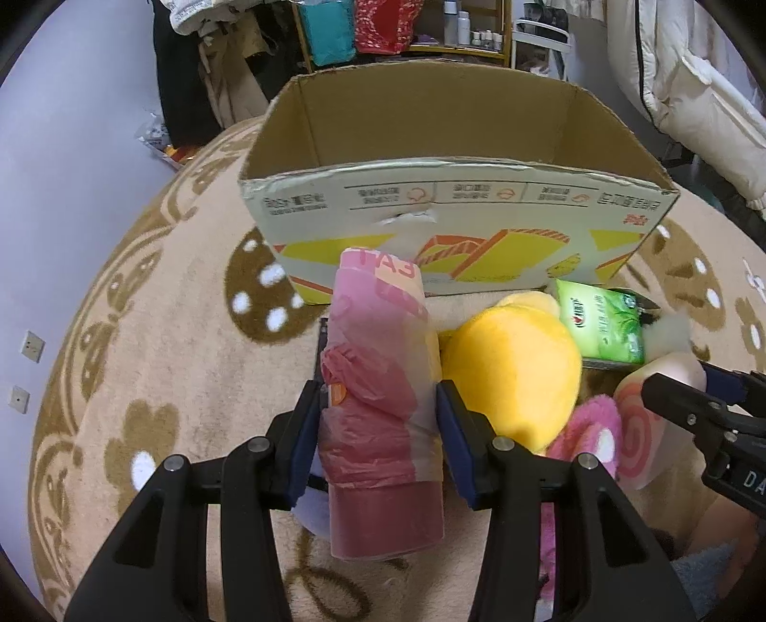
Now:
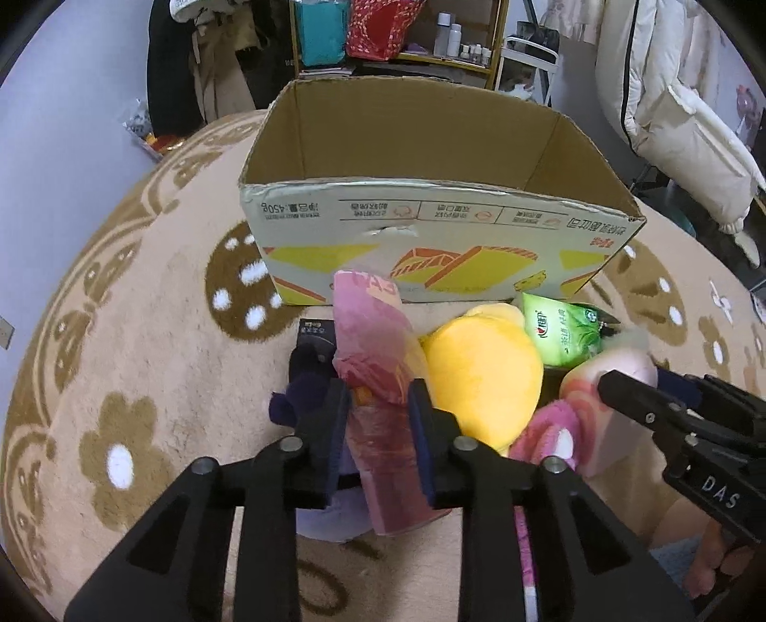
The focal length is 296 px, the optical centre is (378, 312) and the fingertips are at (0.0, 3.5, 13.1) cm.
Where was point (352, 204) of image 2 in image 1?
[359, 190]
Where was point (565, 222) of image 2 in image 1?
[595, 197]
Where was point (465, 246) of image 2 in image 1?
[489, 230]
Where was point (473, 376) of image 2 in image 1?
[507, 372]
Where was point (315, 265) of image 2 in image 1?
[328, 259]
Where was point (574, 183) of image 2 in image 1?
[600, 156]
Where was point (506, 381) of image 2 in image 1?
[542, 377]
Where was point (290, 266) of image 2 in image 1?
[302, 262]
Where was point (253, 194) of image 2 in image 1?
[254, 190]
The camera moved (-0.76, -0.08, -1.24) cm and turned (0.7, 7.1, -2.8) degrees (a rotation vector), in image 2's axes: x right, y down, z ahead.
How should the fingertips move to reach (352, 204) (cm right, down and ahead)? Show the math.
In image 1: (359, 190)
Lens distortion: small
With the camera's turn undone = (359, 190) rotated by (-0.7, -7.1, 2.8) degrees = (328, 191)
Parallax in x = 328 - 352 = -24 px
Pixels from centre = 328 - 378 = -50 px
Depth = (focal length * move right - pixels from centre * move ahead) / parallax = (296 * (-0.76) - (-50) * (-1.24)) / (-24) = (-224.96 - 62) / (-24) = -286.96 / (-24) = 12.0 cm
Right of the camera ~ -1.1 cm
Down from the camera ~ -4.6 cm
Offset = (right, down, depth) - fingertips = (-1.1, -4.6, 12.0) - (0.0, 3.5, 13.1) = (-1.1, -8.1, -1.1) cm
Between the fingers? no
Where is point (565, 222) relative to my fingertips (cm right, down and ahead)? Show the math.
In image 1: (595, 197)
Lens distortion: too large to triangulate
Depth by eye ~ 13.5 cm
Right of the camera ~ 10.3 cm
Down from the camera ~ -5.0 cm
Offset = (right, down, depth) - fingertips = (10.3, -5.0, 13.5) - (0.0, 3.5, 13.1) = (10.3, -8.5, 0.4) cm
Between the fingers? no
